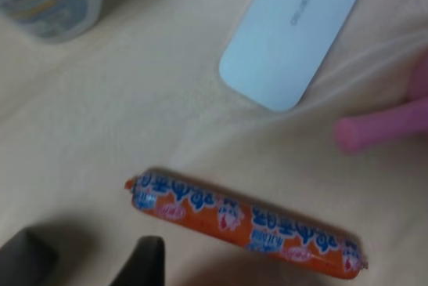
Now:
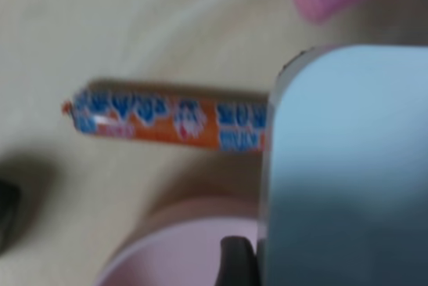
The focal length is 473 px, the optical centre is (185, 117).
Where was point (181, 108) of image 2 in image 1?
[225, 203]
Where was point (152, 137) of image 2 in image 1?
[197, 222]
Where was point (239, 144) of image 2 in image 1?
[265, 244]
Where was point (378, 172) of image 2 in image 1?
out of view
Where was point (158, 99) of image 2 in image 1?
[207, 192]
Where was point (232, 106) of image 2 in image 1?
[264, 211]
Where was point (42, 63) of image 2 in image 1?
[116, 147]
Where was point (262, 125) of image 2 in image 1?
[287, 232]
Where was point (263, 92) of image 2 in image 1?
[285, 207]
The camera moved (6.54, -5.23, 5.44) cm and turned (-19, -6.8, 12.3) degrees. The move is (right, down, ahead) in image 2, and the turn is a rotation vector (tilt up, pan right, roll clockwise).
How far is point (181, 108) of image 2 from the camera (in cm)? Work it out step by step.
Same point in image 1: (225, 203)
Lens distortion: small
With the camera's turn undone = (225, 203) rotated by (19, 6.8, -12.3) degrees = (283, 29)
Shift in x = 283 - 181 = 102 px
Pixels from centre = 283 - 185 = 98 px
Depth = (focal length * move right - pixels from centre * move ahead) / shift = (473 * 6.54 - 98 * 5.44) / 102 = (3093.42 - 533.12) / 102 = 2560.3 / 102 = 25.1 cm
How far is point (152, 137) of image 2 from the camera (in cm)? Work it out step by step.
Same point in image 1: (197, 222)
Lens distortion: small
With the camera's turn undone = (197, 222) rotated by (19, 6.8, -12.3) degrees = (258, 54)
Shift in x = 258 - 152 = 106 px
Pixels from centre = 258 - 185 = 73 px
Depth = (focal length * move right - pixels from centre * move ahead) / shift = (473 * 6.54 - 73 * 5.44) / 106 = (3093.42 - 397.12) / 106 = 2696.3 / 106 = 25.4 cm
